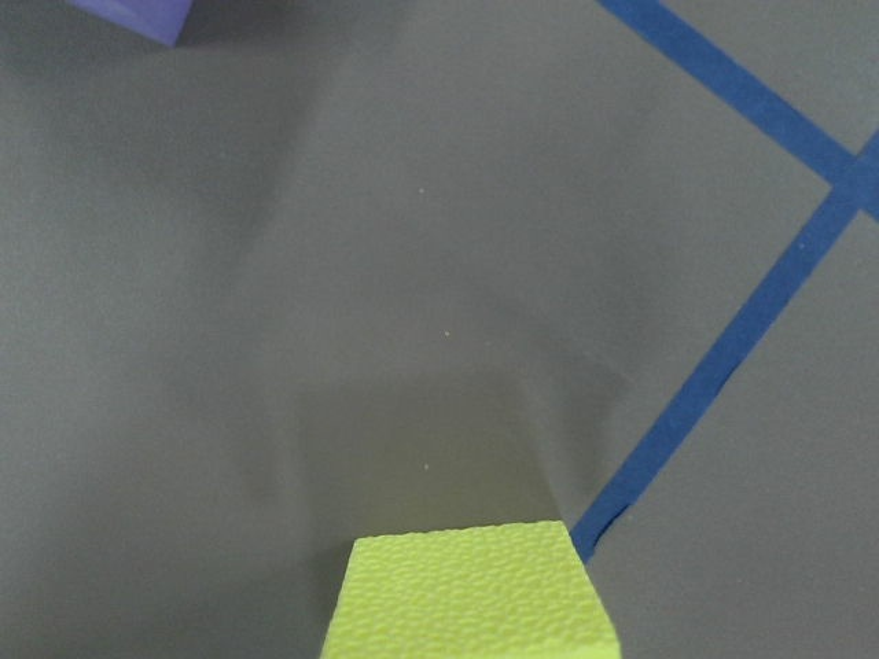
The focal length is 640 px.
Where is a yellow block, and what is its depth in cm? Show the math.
Location: (504, 591)
Endpoints: (341, 590), (595, 590)
Apparent size = 595 - 341 = 254 px
Physical size ≈ 6.0 cm
Distance from the camera = focal length · physical size / apparent size = 640 · 6.0 / 254 = 15.1 cm
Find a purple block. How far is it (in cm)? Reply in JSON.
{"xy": [147, 21], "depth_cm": 15.4}
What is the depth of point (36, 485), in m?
0.18
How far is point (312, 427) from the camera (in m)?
0.18
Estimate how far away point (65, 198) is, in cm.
17.4
